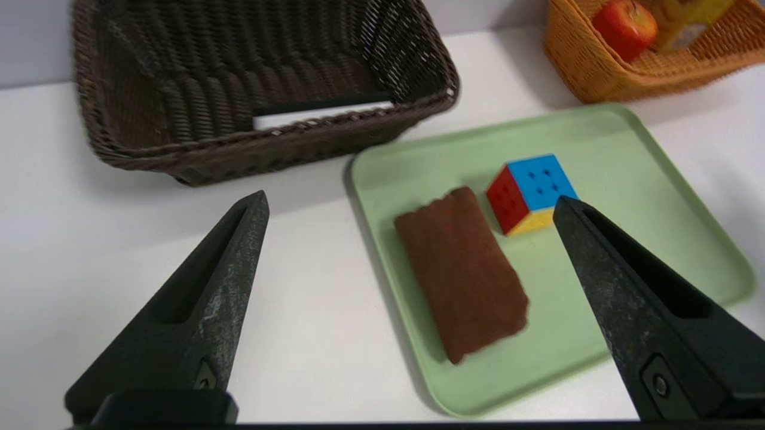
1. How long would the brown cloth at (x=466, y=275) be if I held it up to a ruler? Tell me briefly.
Maybe 12.1 cm.
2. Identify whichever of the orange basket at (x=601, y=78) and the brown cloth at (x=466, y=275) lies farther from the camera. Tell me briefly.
The orange basket is more distant.
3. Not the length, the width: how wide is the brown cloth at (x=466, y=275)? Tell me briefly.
7.3 cm, roughly.
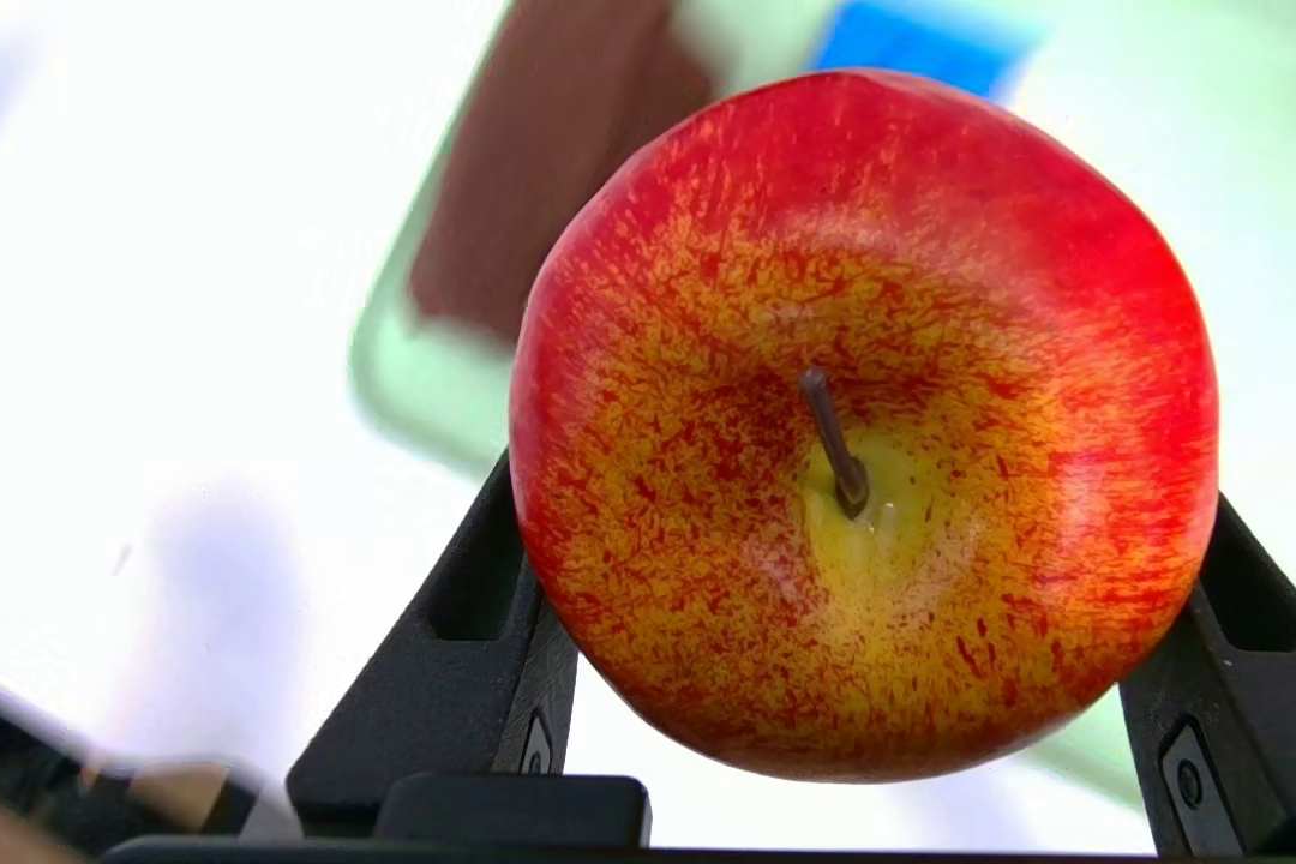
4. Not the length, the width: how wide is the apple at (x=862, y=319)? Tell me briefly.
6.8 cm, roughly.
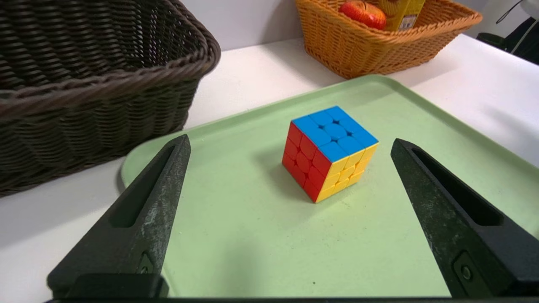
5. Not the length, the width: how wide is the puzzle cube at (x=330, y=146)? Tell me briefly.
7.5 cm, roughly.
